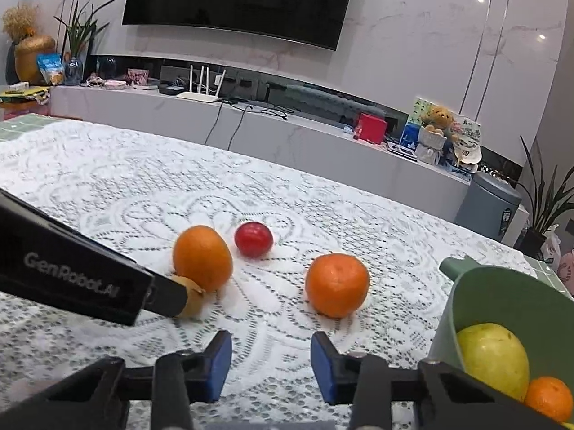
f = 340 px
Query: Which direction, right or left in the image, do you nudge the red fruit at <253, 237> to move it farther from the large yellow-green fruit at <493, 354>? Answer in JSON.
Result: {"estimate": "left"}
Query: In a nearest-first ordering of the red fruit at <253, 237> and the large yellow-green fruit at <493, 354> by distance from the camera, would placing the large yellow-green fruit at <493, 354> first be correct or wrong? Answer in JSON.
Result: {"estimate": "correct"}
Query: If I crop a thin strip at a time from the left side, which of the large yellow-green fruit at <493, 354> or the red fruit at <253, 237> stays in the picture longer? Answer in JSON.
Result: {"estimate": "the large yellow-green fruit"}
Query: Suppose we store range-from-camera for the red fruit at <253, 237> and the large yellow-green fruit at <493, 354>. Which gets the minimum of the two ranges, the large yellow-green fruit at <493, 354> or the red fruit at <253, 237>? Answer in JSON.
Result: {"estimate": "the large yellow-green fruit"}
